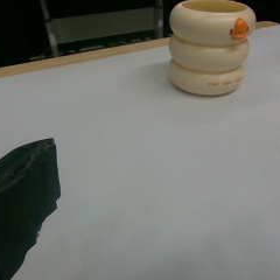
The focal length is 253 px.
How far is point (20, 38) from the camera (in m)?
1.48
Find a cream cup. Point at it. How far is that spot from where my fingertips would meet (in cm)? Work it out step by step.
Where the fingertips would meet: at (181, 154), depth ≈ 11.2 cm
Cream cup: at (209, 47), depth ≈ 28.7 cm
Ahead = object depth - fingertip depth = 28.7 - 11.2 = 17.5 cm
Right of the fingertips ≈ 4.8 cm
Down from the fingertips ≈ -11.2 cm
Straight-line distance = √(ahead² + right² + down²) = √(17.5² + 4.8² + (-11.2)²) = 21.3 cm
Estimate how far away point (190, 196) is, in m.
0.20
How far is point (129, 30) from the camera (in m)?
1.75
